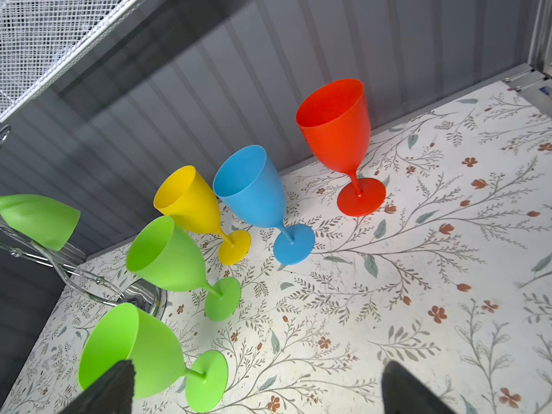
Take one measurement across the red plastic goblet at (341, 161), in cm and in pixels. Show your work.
Physical size ≈ 18.4 cm
Endpoints: (326, 85), (353, 216)
Apparent size = √((353 − 326)² + (216 − 85)²) = 134 px
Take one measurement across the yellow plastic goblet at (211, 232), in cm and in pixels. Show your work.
Physical size ≈ 18.6 cm
Endpoints: (167, 178), (236, 263)
Apparent size = √((236 − 167)² + (263 − 178)²) = 109 px
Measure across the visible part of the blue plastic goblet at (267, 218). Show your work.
Physical size ≈ 18.5 cm
Endpoints: (231, 156), (294, 263)
Apparent size = √((294 − 231)² + (263 − 156)²) = 124 px
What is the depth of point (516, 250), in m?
0.281
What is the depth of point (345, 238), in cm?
39.7
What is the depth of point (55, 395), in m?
0.530
